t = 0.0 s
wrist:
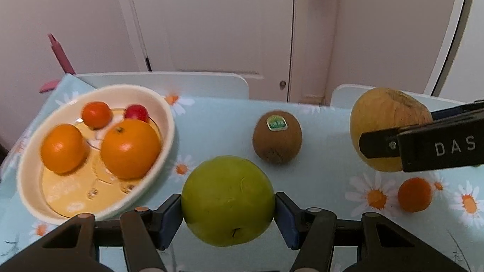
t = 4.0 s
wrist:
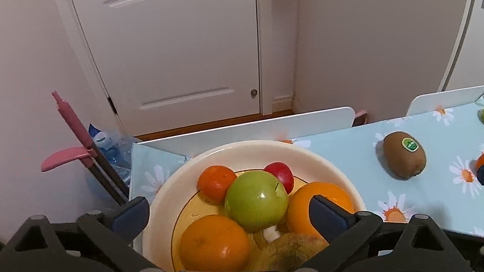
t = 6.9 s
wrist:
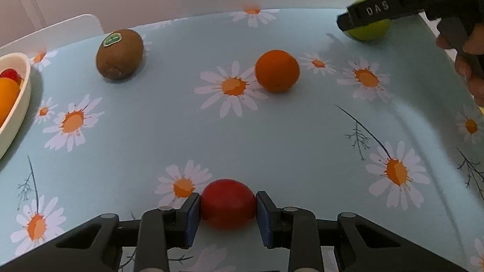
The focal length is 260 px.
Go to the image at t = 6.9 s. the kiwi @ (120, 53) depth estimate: 220mm.
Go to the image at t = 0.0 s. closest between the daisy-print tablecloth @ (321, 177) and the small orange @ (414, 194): The small orange.
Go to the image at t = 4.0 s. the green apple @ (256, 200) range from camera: 211mm.
